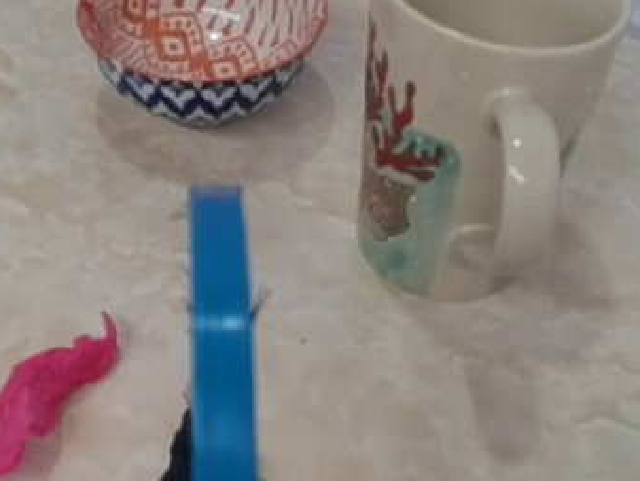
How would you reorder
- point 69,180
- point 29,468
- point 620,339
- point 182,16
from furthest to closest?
point 182,16 > point 69,180 > point 620,339 > point 29,468

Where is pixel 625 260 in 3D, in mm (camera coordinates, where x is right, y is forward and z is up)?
(139, 435, -9)

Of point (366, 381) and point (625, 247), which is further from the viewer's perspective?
point (625, 247)

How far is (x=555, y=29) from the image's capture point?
14.53 inches

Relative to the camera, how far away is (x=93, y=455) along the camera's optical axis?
1.132 feet

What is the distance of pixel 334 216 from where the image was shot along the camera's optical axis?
437mm

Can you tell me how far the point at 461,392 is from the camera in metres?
0.380

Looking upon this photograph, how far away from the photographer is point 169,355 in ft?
1.243

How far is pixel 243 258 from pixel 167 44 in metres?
0.384

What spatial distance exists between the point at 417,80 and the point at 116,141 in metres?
0.187

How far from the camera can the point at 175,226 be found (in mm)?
425

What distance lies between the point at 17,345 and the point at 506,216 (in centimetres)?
20.1

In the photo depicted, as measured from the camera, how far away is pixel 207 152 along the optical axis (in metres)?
0.458

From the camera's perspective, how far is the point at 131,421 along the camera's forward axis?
14.05 inches

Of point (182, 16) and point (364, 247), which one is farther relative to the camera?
point (182, 16)

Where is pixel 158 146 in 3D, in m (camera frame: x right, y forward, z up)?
(-0.077, 0.457, 0.045)

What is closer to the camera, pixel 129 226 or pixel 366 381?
pixel 366 381

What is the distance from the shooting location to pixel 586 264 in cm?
43.1

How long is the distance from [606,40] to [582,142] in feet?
0.596

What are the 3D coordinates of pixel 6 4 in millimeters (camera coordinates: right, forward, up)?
(-179, 527, 136)

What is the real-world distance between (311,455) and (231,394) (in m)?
0.247

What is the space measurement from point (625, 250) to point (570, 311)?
0.050 metres

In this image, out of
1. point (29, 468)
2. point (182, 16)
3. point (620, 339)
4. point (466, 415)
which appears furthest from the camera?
point (182, 16)
